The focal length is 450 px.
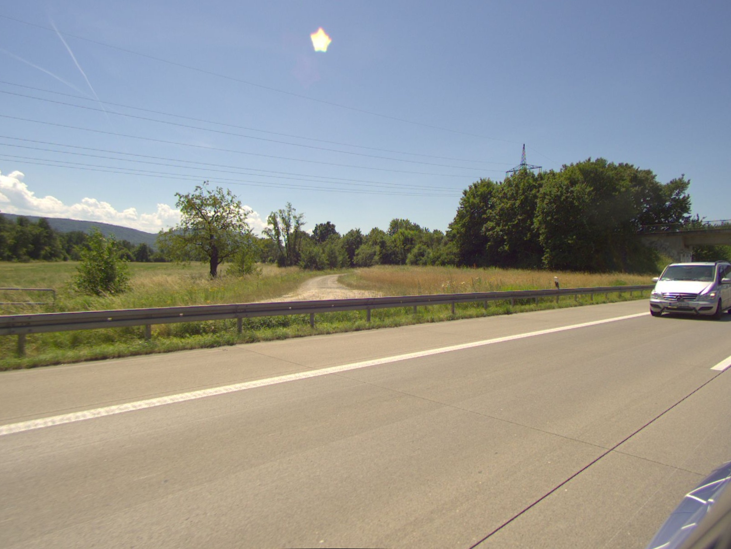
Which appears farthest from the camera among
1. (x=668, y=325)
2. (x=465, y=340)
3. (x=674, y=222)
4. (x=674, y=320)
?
(x=674, y=222)

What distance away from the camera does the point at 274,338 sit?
31.6 ft

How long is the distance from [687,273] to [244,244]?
35.2 meters

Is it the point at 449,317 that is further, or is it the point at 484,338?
the point at 449,317

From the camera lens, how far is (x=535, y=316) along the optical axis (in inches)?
590

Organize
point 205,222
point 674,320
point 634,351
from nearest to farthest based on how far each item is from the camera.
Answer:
point 634,351, point 674,320, point 205,222

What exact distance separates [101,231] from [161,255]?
23.9 metres

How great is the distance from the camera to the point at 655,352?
8603 mm

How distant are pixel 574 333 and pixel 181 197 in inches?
1496

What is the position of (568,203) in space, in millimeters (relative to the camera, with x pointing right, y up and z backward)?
(26260, 8927, -60797)

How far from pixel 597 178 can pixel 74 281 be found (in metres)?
60.1

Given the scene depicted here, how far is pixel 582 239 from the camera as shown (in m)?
58.5

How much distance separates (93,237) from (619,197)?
194ft

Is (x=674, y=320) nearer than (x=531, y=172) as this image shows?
Yes

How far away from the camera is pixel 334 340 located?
9.43 m

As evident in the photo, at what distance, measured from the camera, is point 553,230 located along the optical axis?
6342 centimetres

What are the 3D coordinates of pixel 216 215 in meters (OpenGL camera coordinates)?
(-14.23, 5.37, -42.28)

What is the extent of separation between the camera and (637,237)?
65027mm

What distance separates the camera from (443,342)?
30.8 feet

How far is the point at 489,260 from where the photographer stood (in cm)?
7837

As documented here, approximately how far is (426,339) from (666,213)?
7709cm

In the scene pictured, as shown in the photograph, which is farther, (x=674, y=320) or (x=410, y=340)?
(x=674, y=320)

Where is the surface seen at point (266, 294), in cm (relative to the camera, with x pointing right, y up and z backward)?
(-547, -105, -2459)
